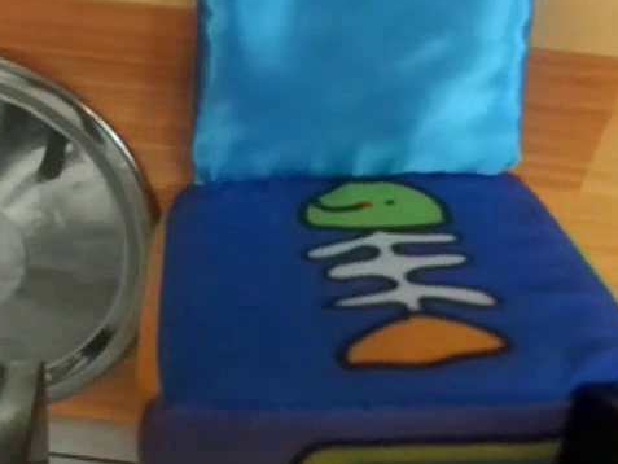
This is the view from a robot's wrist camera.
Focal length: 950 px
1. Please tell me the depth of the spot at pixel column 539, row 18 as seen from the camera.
0.207 m.
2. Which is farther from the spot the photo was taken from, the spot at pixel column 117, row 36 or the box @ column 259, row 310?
The spot at pixel column 117, row 36.
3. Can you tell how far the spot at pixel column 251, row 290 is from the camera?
0.164 m.
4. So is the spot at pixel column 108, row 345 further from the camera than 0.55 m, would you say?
No.
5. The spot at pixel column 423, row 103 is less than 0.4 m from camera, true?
Yes.
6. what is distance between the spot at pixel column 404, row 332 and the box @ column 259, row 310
0.024 m.
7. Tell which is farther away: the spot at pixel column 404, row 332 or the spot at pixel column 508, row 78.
The spot at pixel column 508, row 78.
